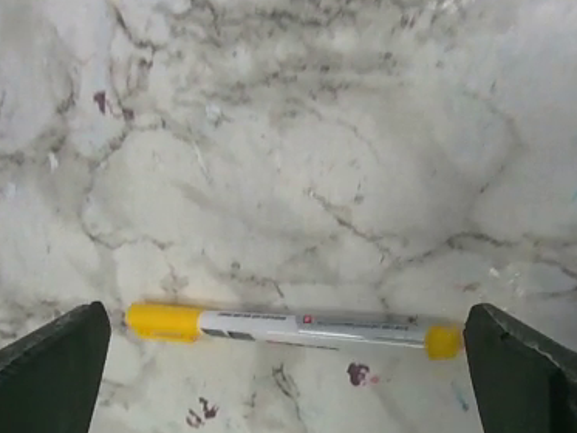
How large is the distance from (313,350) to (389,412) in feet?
0.11

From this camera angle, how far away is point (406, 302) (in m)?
0.19

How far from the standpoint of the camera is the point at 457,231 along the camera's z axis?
0.580 feet

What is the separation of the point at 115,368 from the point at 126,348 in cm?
1.5

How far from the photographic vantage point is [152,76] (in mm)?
237

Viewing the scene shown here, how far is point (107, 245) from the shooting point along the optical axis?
27.0 cm

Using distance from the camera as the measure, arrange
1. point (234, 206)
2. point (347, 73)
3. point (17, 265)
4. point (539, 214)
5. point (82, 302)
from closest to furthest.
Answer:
point (539, 214), point (347, 73), point (234, 206), point (82, 302), point (17, 265)

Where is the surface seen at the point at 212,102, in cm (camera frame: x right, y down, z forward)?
(-2.7, -4.1, 22.1)

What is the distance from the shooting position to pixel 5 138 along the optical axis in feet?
0.99

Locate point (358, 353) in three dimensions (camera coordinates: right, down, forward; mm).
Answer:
(24, 47, 204)

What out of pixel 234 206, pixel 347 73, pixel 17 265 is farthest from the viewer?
pixel 17 265

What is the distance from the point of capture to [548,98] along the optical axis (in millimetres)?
156

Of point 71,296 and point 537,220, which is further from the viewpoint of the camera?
point 71,296

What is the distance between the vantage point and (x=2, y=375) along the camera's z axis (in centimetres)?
10.3

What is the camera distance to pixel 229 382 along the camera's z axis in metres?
0.24

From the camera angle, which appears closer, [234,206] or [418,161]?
[418,161]

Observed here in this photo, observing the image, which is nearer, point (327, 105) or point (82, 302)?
point (327, 105)

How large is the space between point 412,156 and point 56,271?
0.19 meters

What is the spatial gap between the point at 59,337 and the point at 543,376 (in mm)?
94

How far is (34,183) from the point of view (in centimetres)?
29.3

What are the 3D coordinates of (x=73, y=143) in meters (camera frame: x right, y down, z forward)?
(-0.094, -0.032, 0.271)

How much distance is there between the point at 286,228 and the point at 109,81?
101mm

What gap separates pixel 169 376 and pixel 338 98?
0.474ft
